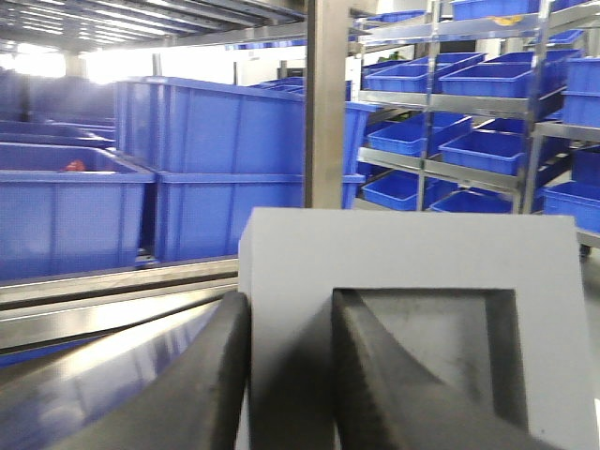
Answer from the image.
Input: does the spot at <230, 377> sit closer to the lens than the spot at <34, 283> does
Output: Yes.
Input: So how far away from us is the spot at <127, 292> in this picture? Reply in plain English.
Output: Approximately 29.3 in.
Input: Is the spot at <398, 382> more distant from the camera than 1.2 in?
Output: Yes.
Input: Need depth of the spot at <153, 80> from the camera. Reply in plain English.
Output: Estimated at 31.7 in.
